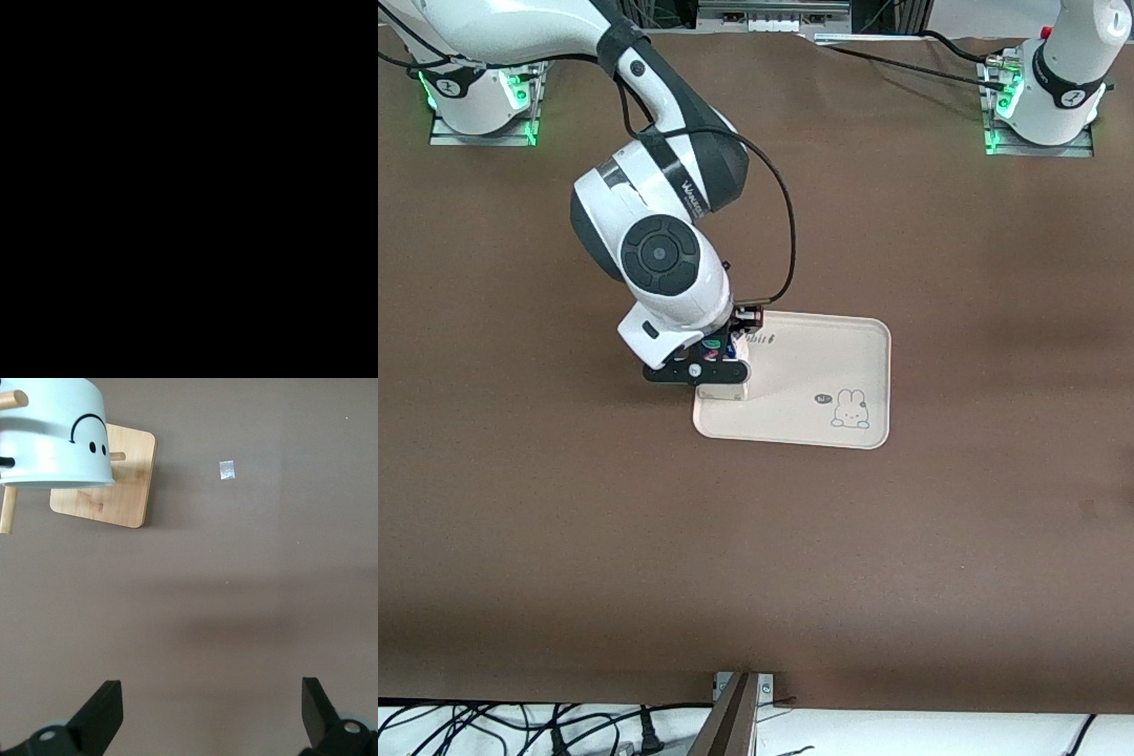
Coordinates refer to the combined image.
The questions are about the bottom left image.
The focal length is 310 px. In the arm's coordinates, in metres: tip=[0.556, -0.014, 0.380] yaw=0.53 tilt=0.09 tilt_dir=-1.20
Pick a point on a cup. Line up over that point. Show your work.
Cup: at (53, 437)
Going straight down, the gripper lands at: (230, 567)
Gap right in the picture ≈ -0.130 m
Gap up in the picture ≈ 0.154 m
Picture right, in the arm's axes = (cos(yaw), sin(yaw)) = (cos(0.53), sin(0.53)) = (0.863, 0.506)
Picture up, in the arm's axes = (-sin(yaw), cos(yaw)) = (-0.506, 0.863)
Move = gap right × picture right + gap up × picture up = -0.130 × (0.863, 0.506) + 0.154 × (-0.506, 0.863) = (-0.190, 0.067) m
New position = tip + move = (0.556, -0.014) + (-0.190, 0.067) = (0.366, 0.053) m
Length of the move = √((-0.190)² + 0.067²) = 0.201 m
Lined up before the move (within 0.02 m)? 0.201 ≥ 0.02, so no
